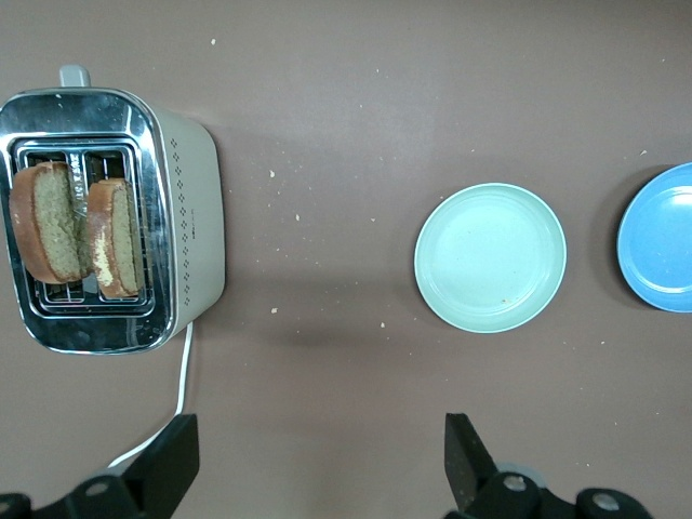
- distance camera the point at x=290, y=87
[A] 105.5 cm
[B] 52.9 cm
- [B] 52.9 cm
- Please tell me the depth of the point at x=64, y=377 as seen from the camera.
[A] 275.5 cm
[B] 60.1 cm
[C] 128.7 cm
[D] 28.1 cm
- [B] 60.1 cm
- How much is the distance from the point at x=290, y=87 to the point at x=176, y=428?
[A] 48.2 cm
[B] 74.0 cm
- [A] 48.2 cm
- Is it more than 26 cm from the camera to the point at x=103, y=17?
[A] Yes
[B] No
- [A] Yes
